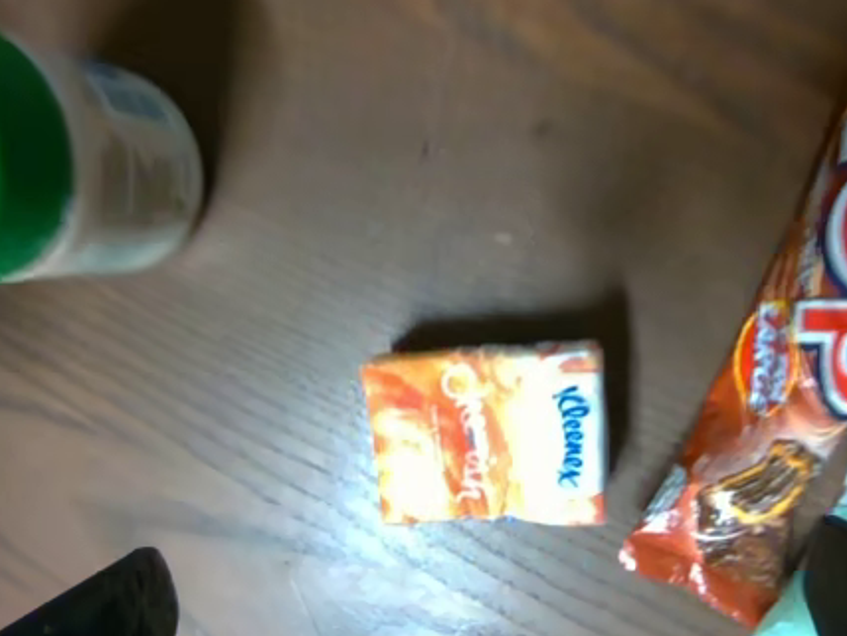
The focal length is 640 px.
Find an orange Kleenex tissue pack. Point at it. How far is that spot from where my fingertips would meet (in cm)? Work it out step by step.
Where the fingertips would meet: pixel (469, 589), depth ≈ 9.5 cm
Orange Kleenex tissue pack: pixel (487, 413), depth ≈ 18.6 cm
Ahead = object depth - fingertip depth = 18.6 - 9.5 = 9.1 cm
Right of the fingertips ≈ 0.5 cm
Down from the fingertips ≈ -1.8 cm
Distance = √(ahead² + right² + down²) = √(9.1² + 0.5² + (-1.8)²) = 9.3 cm
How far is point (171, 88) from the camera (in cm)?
21.7
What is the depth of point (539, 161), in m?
0.20
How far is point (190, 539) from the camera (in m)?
0.25
